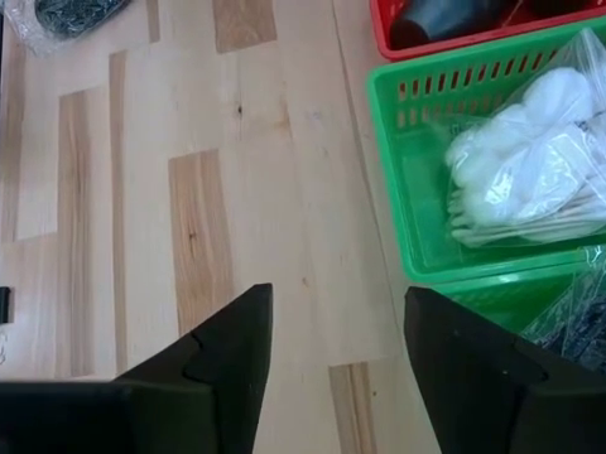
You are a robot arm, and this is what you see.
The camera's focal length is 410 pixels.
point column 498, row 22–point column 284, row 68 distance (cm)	14.0
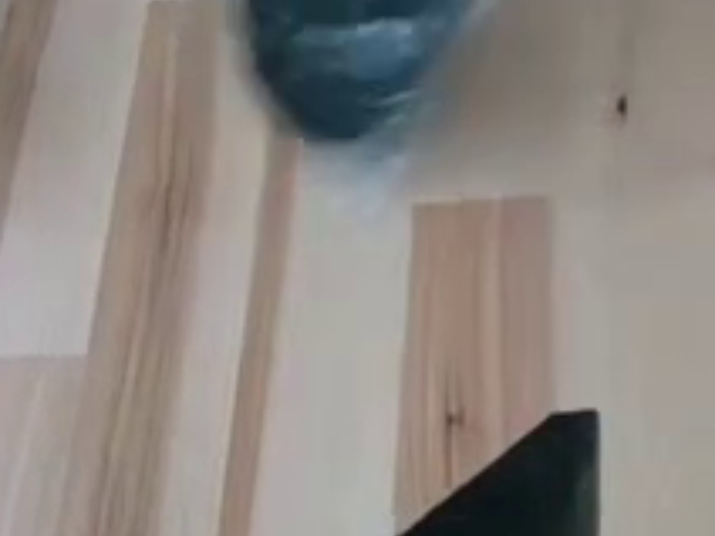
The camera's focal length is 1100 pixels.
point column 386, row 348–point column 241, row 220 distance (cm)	5.8
